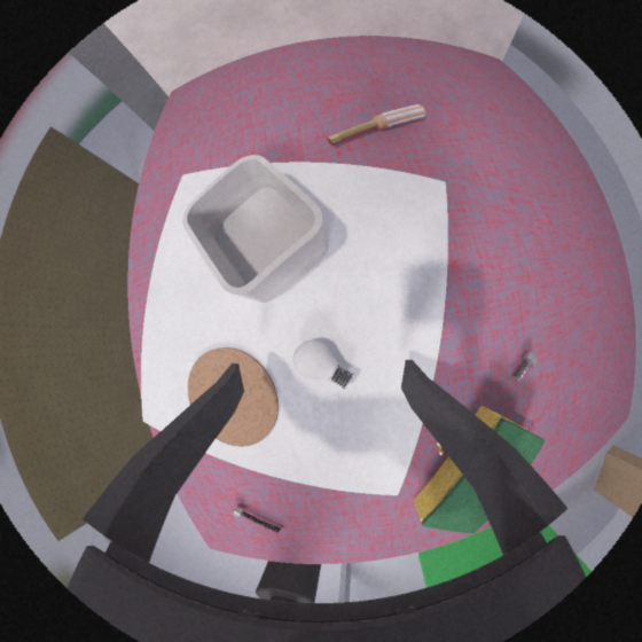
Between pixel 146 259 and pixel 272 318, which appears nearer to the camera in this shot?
pixel 272 318

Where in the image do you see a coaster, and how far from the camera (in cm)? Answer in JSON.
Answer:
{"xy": [255, 401], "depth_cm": 17.3}

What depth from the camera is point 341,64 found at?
0.184 metres

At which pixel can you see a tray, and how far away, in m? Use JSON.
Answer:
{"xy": [256, 229], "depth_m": 0.179}

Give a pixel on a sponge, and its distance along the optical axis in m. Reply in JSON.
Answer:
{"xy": [455, 494], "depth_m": 0.120}

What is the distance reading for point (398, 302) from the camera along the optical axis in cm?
16.7

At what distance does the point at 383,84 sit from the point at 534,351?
36.0cm

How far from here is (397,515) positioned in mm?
160

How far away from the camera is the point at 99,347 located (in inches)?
13.37

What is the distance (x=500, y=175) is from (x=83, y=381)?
0.748 m

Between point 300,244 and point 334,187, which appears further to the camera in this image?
point 334,187

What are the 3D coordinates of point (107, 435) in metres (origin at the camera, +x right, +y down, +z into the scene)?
(-0.464, 0.247, 0.297)

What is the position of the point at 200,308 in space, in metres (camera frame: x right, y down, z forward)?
(-0.109, -0.011, 0.186)

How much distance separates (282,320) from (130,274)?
0.207 meters

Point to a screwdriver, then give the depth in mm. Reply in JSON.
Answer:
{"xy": [381, 122], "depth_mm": 160}

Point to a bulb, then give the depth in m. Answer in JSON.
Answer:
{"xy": [320, 363], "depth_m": 0.147}

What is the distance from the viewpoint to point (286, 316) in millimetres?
177

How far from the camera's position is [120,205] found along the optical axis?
1.352 ft

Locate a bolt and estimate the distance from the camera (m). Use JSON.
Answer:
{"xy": [526, 362], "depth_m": 0.143}

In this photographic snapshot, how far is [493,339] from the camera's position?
0.516 ft

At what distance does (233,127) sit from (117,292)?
491 millimetres

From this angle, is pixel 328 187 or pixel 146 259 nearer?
pixel 328 187

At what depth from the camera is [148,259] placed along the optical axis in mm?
200
